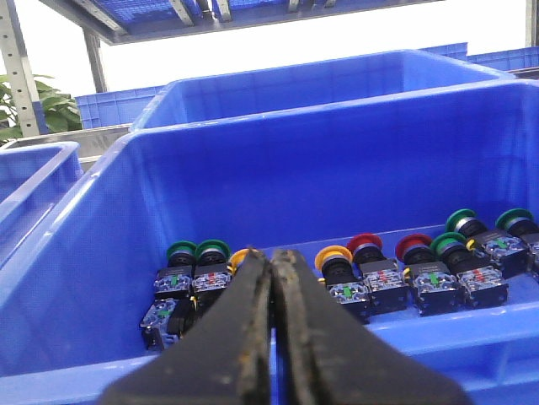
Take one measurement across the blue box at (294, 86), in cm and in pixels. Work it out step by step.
True size ≈ 42.7 cm
Endpoints: (147, 106), (467, 63)
Size in the image = √((467 - 147)² + (106 - 63)²) = 323 px
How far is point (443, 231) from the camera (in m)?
0.473
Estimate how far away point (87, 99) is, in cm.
141.4
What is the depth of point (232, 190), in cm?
45.0
